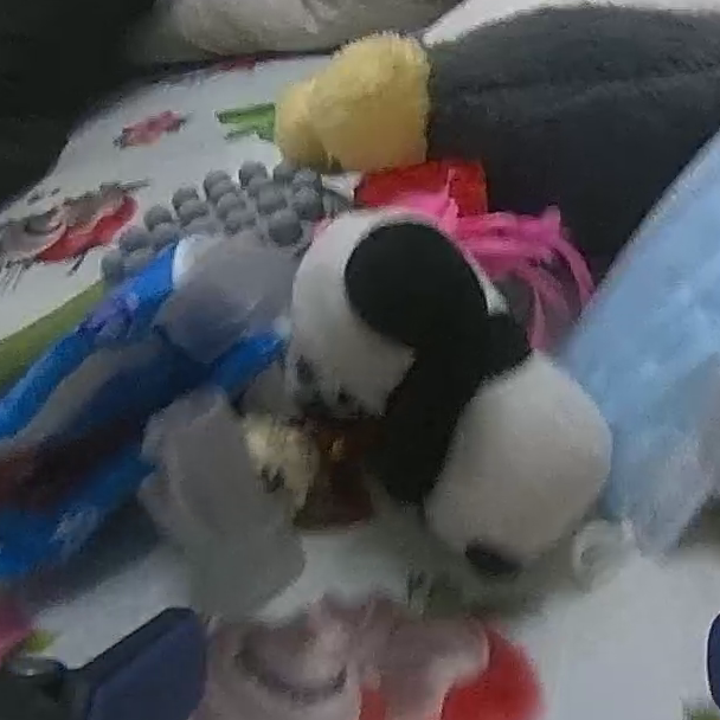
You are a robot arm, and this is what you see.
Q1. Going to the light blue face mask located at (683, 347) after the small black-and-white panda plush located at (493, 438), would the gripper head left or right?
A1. Right.

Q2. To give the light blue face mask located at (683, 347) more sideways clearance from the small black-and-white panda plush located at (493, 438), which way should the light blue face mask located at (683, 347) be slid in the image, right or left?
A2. Right.

